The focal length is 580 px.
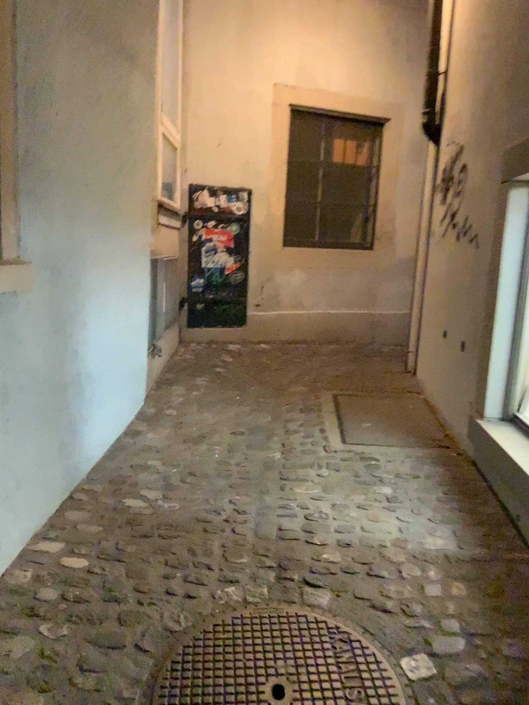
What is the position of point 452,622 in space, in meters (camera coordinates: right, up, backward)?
(0.60, -0.88, -1.84)

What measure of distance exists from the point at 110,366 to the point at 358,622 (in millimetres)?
1767

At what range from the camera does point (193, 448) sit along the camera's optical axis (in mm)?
3096

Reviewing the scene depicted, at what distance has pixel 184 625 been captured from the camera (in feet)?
5.99

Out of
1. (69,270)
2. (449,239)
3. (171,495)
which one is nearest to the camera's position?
(69,270)

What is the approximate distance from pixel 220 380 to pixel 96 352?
164 cm

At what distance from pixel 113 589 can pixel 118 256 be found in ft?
5.51

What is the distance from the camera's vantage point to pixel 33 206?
2.05 m

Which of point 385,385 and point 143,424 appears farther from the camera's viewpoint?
point 385,385

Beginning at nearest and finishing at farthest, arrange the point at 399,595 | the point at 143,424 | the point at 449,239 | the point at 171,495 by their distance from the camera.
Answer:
the point at 399,595
the point at 171,495
the point at 143,424
the point at 449,239

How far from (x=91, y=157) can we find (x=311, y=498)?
1819mm

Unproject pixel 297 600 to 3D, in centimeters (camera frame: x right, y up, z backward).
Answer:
(11, -86, -196)

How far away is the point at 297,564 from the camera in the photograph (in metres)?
2.15

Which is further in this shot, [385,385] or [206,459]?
[385,385]

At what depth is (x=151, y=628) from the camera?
180 cm

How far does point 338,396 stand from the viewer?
402 centimetres

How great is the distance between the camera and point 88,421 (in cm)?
273

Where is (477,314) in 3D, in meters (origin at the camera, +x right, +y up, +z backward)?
(1.10, 0.16, -2.99)

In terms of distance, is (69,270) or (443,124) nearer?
(69,270)

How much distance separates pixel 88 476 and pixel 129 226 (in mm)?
1334

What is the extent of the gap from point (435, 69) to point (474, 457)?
2464 millimetres

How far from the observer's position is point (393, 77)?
4441 mm

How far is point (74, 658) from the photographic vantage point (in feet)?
5.41
